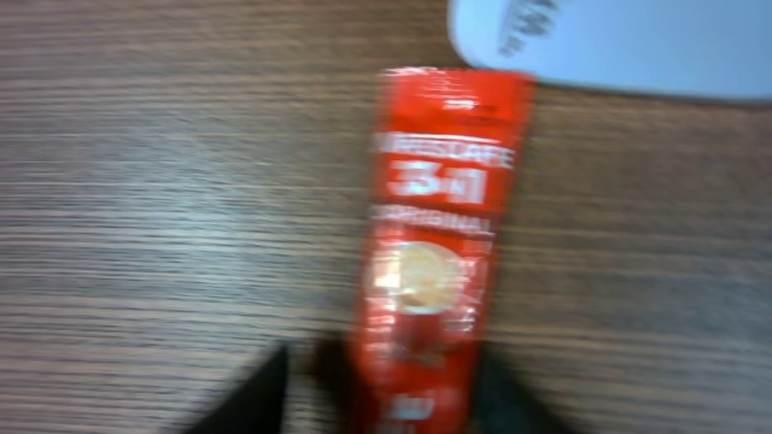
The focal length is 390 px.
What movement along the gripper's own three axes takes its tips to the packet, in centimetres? Right 1.8 centimetres / up 5.1 centimetres / forward 2.8 centimetres
